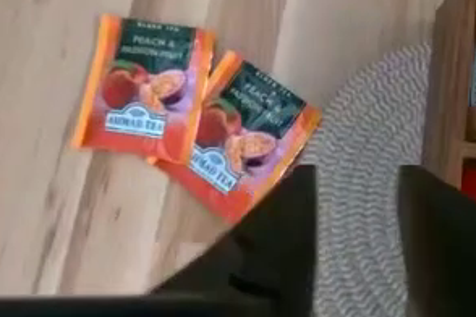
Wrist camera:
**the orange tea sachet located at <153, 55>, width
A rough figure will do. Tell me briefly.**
About 64 mm across.

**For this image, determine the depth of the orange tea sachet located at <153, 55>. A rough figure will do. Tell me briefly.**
Roughly 294 mm.

